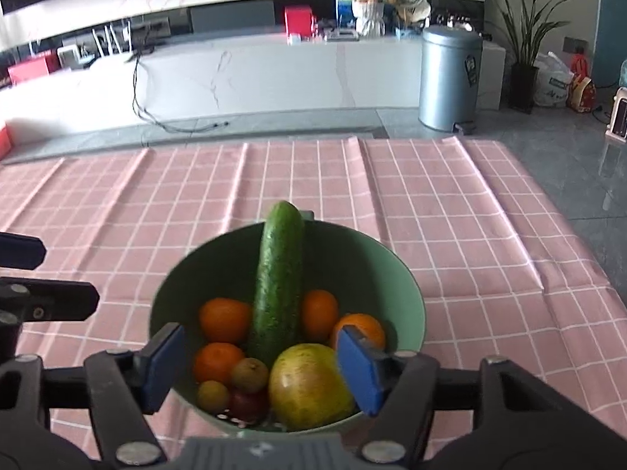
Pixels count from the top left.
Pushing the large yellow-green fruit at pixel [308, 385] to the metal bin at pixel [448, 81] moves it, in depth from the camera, farther
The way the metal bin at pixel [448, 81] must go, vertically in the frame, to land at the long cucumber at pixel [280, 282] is down.
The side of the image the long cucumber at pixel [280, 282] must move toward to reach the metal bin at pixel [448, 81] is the right.
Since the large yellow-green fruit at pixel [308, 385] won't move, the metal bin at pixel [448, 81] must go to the left in the image to meet it.
